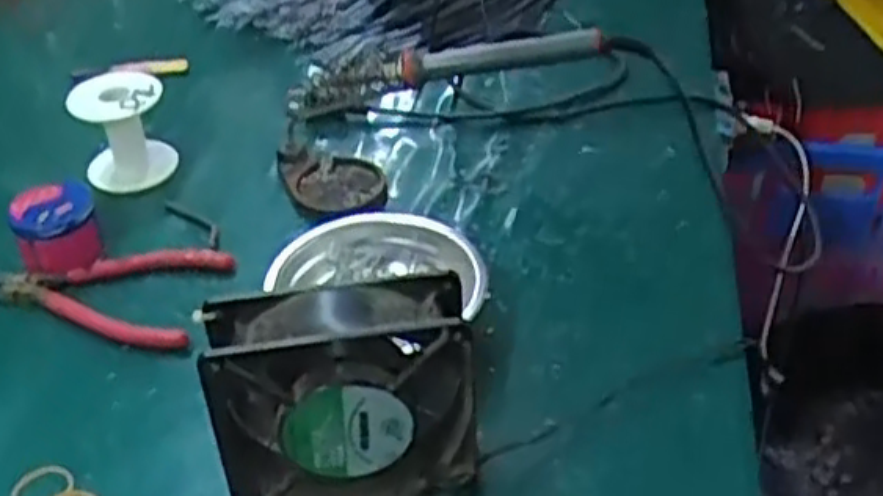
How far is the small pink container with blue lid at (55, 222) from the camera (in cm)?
65.0
